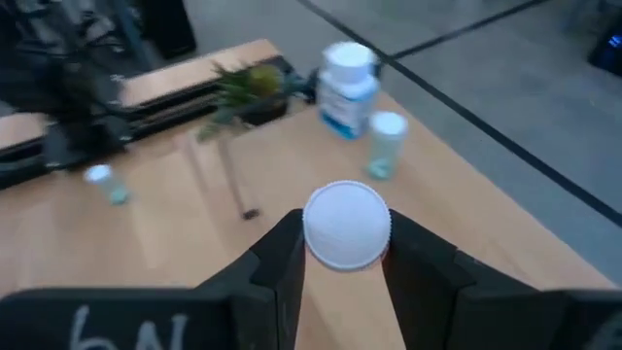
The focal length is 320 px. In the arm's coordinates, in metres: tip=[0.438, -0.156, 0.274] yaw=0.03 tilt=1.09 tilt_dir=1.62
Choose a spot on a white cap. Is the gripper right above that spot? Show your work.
White cap: pixel (346, 217)
Going straight down, the gripper lands at: (340, 225)
Error right in the picture ≈ 0.001 m
Error up in the picture ≈ -0.007 m (measured parallel to the ground, though from here the point appears above the landing spot)
Picture right, in the arm's axes = (cos(yaw), sin(yaw)) = (cos(0.03), sin(0.03)) = (1.000, 0.030)
Picture up, in the arm's axes = (-sin(yaw), cos(yaw)) = (-0.030, 1.000)
Move = error right × picture right + error up × picture up = 0.001 × (1.000, 0.030) + (-0.007) × (-0.030, 1.000) = (0.001, -0.007) m
Target = tip + move = (0.438, -0.156) + (0.001, -0.007) = (0.439, -0.163) m
Distance to move = √(0.001² + (-0.007)²) = 0.007 m
Lined up (within 0.02 m)? 0.007 < 0.02, so yes
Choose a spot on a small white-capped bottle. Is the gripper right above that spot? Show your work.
Small white-capped bottle: pixel (348, 82)
Going straight down, the gripper lands at: (340, 225)
Error right in the picture ≈ 0.021 m
Error up in the picture ≈ 0.186 m
Picture right, in the arm's axes = (cos(yaw), sin(yaw)) = (cos(0.03), sin(0.03)) = (1.000, 0.030)
Picture up, in the arm's axes = (-sin(yaw), cos(yaw)) = (-0.030, 1.000)
Move = error right × picture right + error up × picture up = 0.021 × (1.000, 0.030) + 0.186 × (-0.030, 1.000) = (0.015, 0.187) m
Target = tip + move = (0.438, -0.156) + (0.015, 0.187) = (0.453, 0.031) m
Distance to move = √(0.015² + 0.187²) = 0.188 m
Lined up (within 0.02 m)? 0.188 ≥ 0.02, so no
